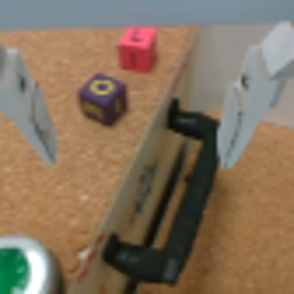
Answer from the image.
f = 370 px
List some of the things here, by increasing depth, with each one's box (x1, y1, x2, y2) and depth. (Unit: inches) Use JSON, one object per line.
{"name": "silver green can", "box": [0, 234, 63, 294], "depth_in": 10.0}
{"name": "purple letter cube", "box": [80, 74, 126, 126], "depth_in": 13.7}
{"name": "red letter cube", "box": [119, 28, 158, 74], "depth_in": 15.7}

